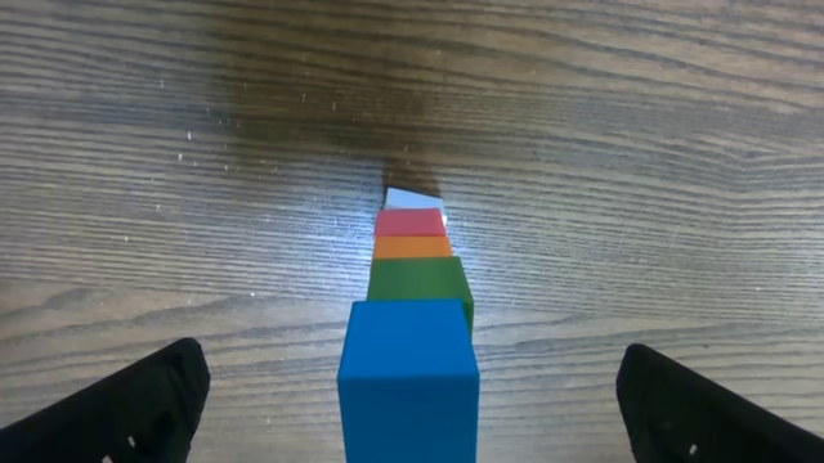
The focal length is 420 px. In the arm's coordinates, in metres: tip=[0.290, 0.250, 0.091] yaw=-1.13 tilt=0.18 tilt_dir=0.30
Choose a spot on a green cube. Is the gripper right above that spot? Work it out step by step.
Green cube: at (404, 278)
Going straight down, the gripper lands at: (411, 365)
Error right in the picture: about -0.002 m
Error up in the picture: about 0.013 m
Picture right, in the arm's axes = (cos(yaw), sin(yaw)) = (cos(-1.13), sin(-1.13)) = (0.427, -0.904)
Picture up, in the arm's axes = (-sin(yaw), cos(yaw)) = (0.904, 0.427)
Move = error right * picture right + error up * picture up = -0.002 * (0.427, -0.904) + 0.013 * (0.904, 0.427) = (0.011, 0.007) m
Goal = tip + move = (0.290, 0.250) + (0.011, 0.007) = (0.301, 0.257) m
Length of the move = sqrt(0.011^2 + 0.007^2) = 0.013 m
Lined up (within 0.02 m)? 0.013 < 0.02, so yes
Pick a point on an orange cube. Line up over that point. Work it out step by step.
Orange cube: at (393, 246)
Going straight down, the gripper lands at: (411, 365)
Error right in the picture: about -0.006 m
Error up in the picture: about 0.014 m
Picture right, in the arm's axes = (cos(yaw), sin(yaw)) = (cos(-1.13), sin(-1.13)) = (0.427, -0.904)
Picture up, in the arm's axes = (-sin(yaw), cos(yaw)) = (0.904, 0.427)
Move = error right * picture right + error up * picture up = -0.006 * (0.427, -0.904) + 0.014 * (0.904, 0.427) = (0.010, 0.011) m
Goal = tip + move = (0.290, 0.250) + (0.010, 0.011) = (0.300, 0.261) m
Length of the move = sqrt(0.010^2 + 0.011^2) = 0.015 m
Lined up before the move (within 0.02 m)? 0.015 < 0.02, so yes
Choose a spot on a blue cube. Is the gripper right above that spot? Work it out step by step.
Blue cube: at (407, 373)
Going straight down, the gripper lands at: (411, 365)
Error right in the picture: about -0.002 m
Error up in the picture: about 0.008 m
Picture right, in the arm's axes = (cos(yaw), sin(yaw)) = (cos(-1.13), sin(-1.13)) = (0.427, -0.904)
Picture up, in the arm's axes = (-sin(yaw), cos(yaw)) = (0.904, 0.427)
Move = error right * picture right + error up * picture up = -0.002 * (0.427, -0.904) + 0.008 * (0.904, 0.427) = (0.006, 0.005) m
Goal = tip + move = (0.290, 0.250) + (0.006, 0.005) = (0.296, 0.255) m
Length of the move = sqrt(0.006^2 + 0.005^2) = 0.008 m
Lined up (within 0.02 m)? 0.008 < 0.02, so yes
